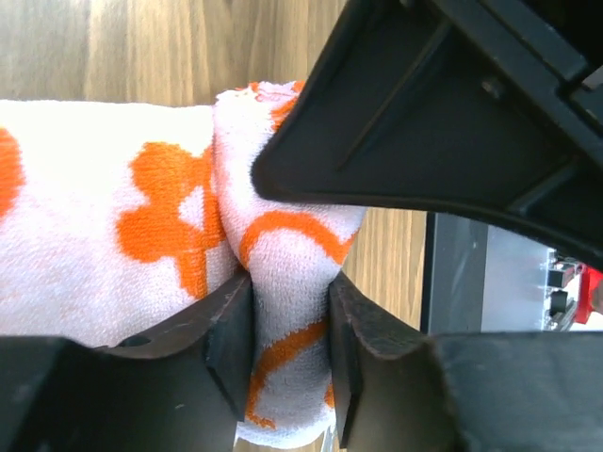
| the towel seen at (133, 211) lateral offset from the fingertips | 1.8 inches to the left |
